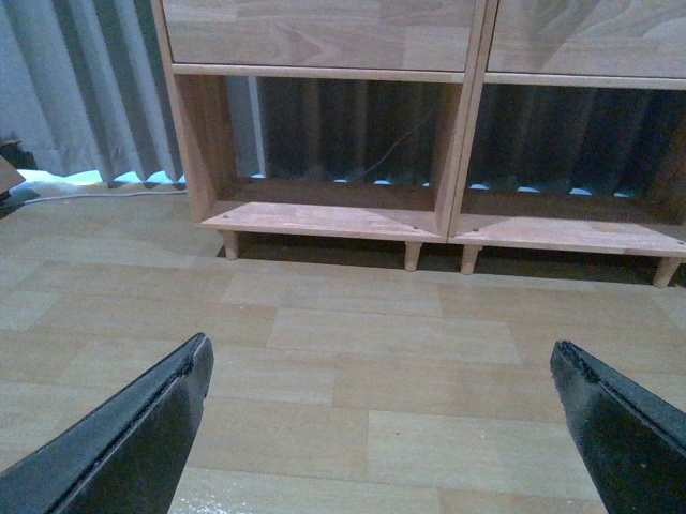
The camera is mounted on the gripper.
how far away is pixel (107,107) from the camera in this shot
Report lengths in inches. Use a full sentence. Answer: In this image, the depth of pixel (107,107) is roughly 52.8in.
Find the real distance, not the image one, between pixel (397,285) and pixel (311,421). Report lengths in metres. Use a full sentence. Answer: Pixel (397,285) and pixel (311,421) are 0.415m apart.
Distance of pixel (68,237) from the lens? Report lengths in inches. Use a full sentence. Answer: Pixel (68,237) lies at roughly 45.9in from the camera.
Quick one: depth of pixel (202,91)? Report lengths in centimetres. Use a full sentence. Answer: In this image, the depth of pixel (202,91) is roughly 96.0cm.
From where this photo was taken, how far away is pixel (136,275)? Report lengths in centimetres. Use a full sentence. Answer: Relative to the camera, pixel (136,275) sits at a depth of 102.0cm.
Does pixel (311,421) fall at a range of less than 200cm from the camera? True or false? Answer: true
